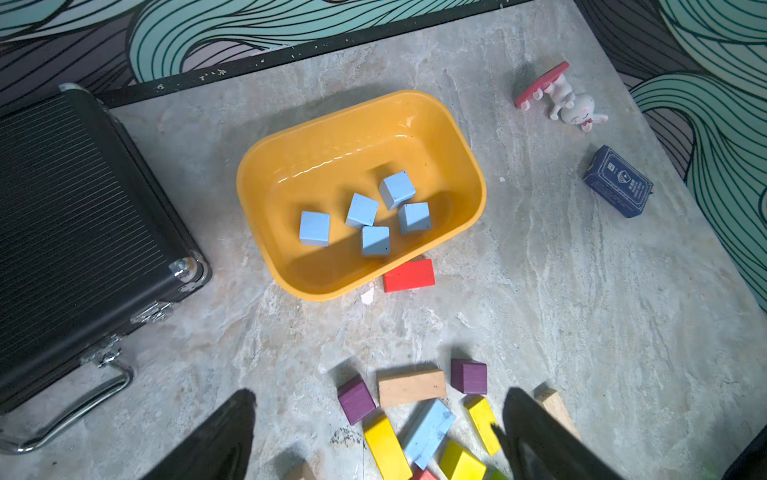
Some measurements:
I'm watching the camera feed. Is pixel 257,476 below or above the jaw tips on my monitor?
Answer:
below
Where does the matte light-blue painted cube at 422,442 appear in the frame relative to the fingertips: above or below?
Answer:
below
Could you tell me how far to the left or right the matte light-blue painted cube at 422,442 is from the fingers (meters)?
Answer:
0.046 to the right
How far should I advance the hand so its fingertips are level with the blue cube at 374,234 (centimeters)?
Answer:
21.1
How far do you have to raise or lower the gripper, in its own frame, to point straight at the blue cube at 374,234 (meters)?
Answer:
0.038 down
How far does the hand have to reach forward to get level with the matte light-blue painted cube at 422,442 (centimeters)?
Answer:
10.2
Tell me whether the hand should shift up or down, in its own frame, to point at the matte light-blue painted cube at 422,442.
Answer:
down
